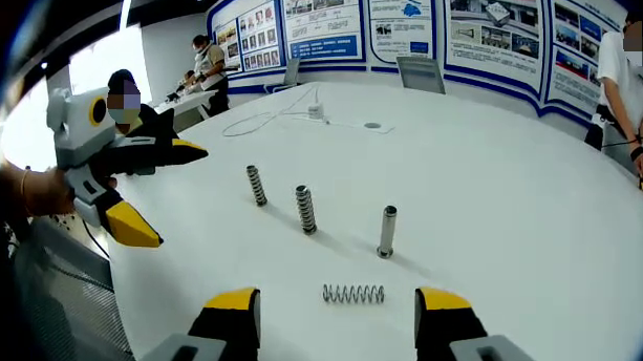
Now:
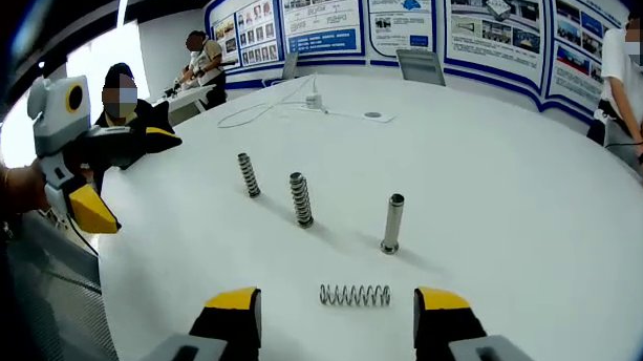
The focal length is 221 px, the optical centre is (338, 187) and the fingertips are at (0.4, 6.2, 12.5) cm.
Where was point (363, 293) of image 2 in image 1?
[361, 293]
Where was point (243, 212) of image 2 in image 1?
[250, 220]
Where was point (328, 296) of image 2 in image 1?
[330, 295]
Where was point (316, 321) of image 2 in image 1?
[319, 317]
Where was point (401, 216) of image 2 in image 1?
[394, 225]
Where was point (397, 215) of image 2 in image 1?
[391, 224]
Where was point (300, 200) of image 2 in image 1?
[305, 210]
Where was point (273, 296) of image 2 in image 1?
[280, 296]
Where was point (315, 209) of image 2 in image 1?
[318, 218]
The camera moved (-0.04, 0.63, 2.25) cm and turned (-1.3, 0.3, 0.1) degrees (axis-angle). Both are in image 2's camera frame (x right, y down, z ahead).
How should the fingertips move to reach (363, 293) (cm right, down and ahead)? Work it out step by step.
Match in image 1: (361, 293)
Lens distortion: small
With the camera's turn undone = (361, 293) rotated by (1.3, -0.3, -0.1) degrees = (360, 287)
Disparity in y = 287 - 293 = -6 px, too small to triangulate
Depth ~ 15.5 cm
Right of the camera ~ 1.9 cm
Down from the camera ~ 8.2 cm
From the fingertips = (right, down, depth) - fingertips = (1.9, 8.2, 15.5) - (0.4, 6.2, 12.5) = (1.5, 2.0, 3.0) cm
Would the fingertips close on that exact spot? no
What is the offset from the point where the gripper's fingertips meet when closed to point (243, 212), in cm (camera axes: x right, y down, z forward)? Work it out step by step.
Match in image 1: (250, 220)
Lens distortion: small
With the camera's turn undone = (250, 220) rotated by (1.3, -0.3, -0.1) degrees = (249, 215)
Disparity in x = 249 - 243 = 6 px, too small to triangulate
Depth ~ 24.3 cm
Right of the camera ~ -11.1 cm
Down from the camera ~ 3.0 cm
From the fingertips = (right, down, depth) - fingertips = (-11.1, 3.0, 24.3) - (0.4, 6.2, 12.5) = (-11.5, -3.2, 11.8) cm
Would the fingertips close on that exact spot? no
